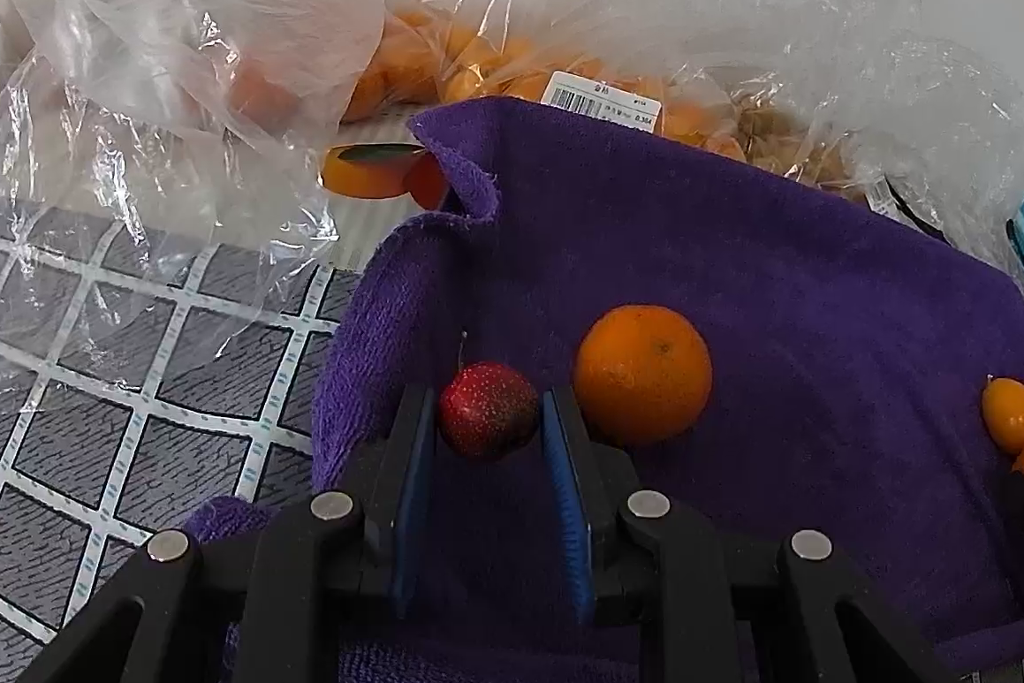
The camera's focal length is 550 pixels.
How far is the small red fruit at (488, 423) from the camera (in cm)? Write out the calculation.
Real size ≈ 2.1 cm
Edge pixels: (488, 362), (488, 459)
Size in the image = 459 - 362 = 97 px
Distance from the camera = focal length * real size / size in the image = 550 * 2.1 / 97 = 11.9 cm
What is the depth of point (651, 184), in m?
0.22
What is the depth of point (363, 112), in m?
0.26
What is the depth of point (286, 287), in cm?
17.0
